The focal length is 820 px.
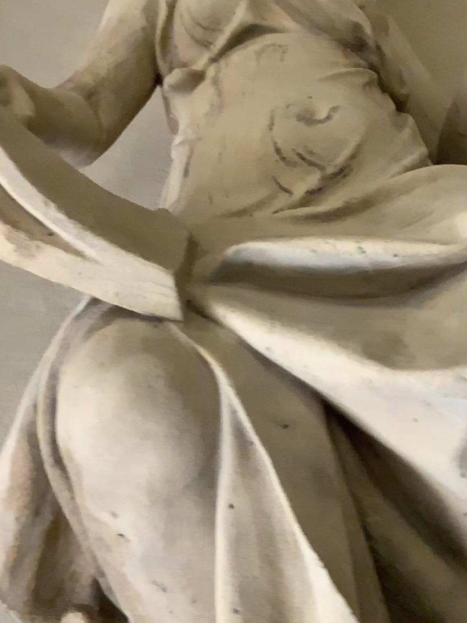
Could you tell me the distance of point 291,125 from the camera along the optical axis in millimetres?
1780

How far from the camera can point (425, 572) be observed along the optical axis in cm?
107

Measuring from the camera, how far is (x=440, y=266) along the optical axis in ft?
3.82

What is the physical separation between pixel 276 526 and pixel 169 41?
4.78 feet

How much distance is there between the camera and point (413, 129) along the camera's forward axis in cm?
190

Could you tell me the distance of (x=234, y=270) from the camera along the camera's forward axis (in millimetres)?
1298

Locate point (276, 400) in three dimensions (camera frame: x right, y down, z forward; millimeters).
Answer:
(57, 118, 1097)

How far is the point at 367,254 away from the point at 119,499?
485 mm

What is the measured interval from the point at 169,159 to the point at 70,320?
1315mm

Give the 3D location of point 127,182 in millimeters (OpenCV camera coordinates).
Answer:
(-334, -406, 2594)

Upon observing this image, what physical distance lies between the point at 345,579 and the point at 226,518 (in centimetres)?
17

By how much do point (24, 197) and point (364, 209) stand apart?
23.9 inches

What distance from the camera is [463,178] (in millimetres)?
1489

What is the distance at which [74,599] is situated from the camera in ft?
4.75

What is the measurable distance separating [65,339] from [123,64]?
1.10m

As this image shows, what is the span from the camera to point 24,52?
8.82ft

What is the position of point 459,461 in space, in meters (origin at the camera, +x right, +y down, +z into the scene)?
(0.29, 0.19, 1.04)

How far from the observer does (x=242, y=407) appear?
108 centimetres
